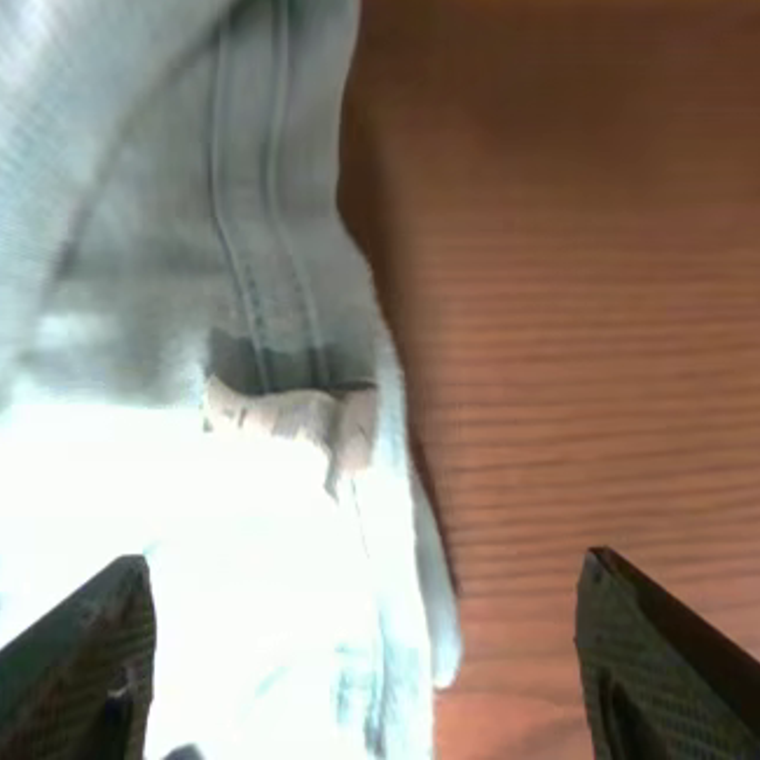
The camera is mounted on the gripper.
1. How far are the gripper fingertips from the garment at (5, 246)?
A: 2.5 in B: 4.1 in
B: 4.1 in
